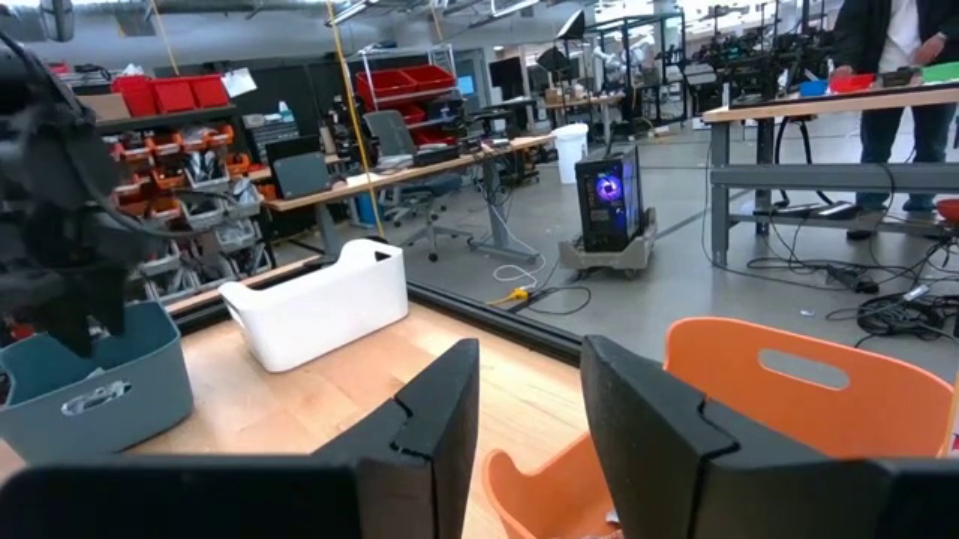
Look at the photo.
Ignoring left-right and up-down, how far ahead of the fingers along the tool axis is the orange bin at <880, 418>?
Approximately 11.3 cm.
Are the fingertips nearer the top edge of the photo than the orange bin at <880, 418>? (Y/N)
Y.
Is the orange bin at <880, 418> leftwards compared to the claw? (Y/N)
N.
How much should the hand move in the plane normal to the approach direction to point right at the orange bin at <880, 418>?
19.7 cm to the right / 10.3 cm down.
